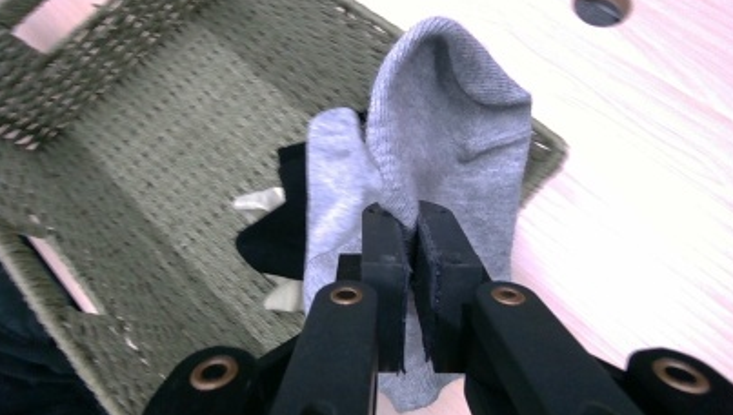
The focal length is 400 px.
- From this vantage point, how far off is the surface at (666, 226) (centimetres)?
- 29.7 cm
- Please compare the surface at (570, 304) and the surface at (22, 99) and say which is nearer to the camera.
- The surface at (570, 304)
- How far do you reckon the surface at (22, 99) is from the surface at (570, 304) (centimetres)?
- 48.2 cm
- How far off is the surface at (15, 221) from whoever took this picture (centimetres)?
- 26.5 cm
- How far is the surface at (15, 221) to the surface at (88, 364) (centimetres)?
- 12.9 cm
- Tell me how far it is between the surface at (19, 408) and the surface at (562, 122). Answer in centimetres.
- 53.9 cm
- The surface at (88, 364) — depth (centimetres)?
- 20.8 cm
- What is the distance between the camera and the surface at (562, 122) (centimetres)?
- 33.0 cm
